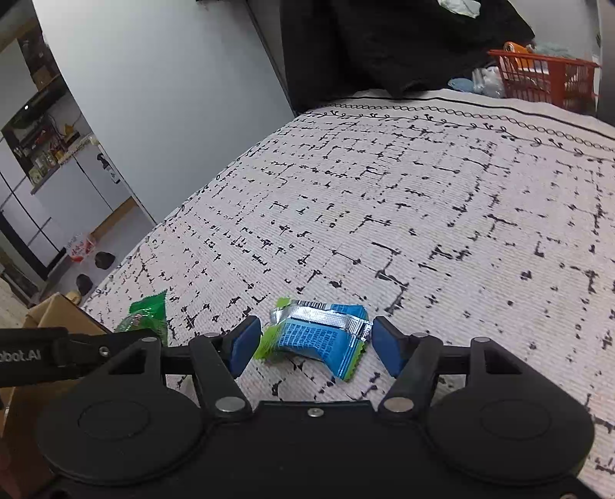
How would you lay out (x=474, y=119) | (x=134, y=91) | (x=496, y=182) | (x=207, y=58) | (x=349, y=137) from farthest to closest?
(x=207, y=58) > (x=134, y=91) > (x=349, y=137) > (x=474, y=119) > (x=496, y=182)

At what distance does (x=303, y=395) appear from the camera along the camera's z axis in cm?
14.7

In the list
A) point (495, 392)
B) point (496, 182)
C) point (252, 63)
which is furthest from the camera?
point (252, 63)

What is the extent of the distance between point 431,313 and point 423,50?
0.406 meters

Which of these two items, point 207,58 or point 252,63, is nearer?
point 207,58

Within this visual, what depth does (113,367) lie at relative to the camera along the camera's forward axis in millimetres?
64

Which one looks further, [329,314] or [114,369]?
[329,314]

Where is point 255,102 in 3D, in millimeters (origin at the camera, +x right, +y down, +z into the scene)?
(-307, -772, 1308)

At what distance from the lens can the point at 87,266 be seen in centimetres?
165.9

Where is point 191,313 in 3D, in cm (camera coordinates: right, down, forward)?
(-11.0, 5.3, 23.4)

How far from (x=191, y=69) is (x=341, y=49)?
1.061m

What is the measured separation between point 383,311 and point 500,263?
7.9cm

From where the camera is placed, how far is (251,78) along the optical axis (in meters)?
1.236

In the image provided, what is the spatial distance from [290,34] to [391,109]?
0.221m

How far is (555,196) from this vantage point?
15.9cm

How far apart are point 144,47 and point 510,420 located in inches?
57.89

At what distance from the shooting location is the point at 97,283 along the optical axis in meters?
1.414

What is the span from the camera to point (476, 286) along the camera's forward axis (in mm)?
147

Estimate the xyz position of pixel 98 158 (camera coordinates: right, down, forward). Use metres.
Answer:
(-1.211, -0.529, 1.201)

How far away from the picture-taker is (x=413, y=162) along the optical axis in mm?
253

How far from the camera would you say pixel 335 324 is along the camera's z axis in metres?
0.154

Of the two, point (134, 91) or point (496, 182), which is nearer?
point (496, 182)

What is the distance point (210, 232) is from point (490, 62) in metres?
0.528
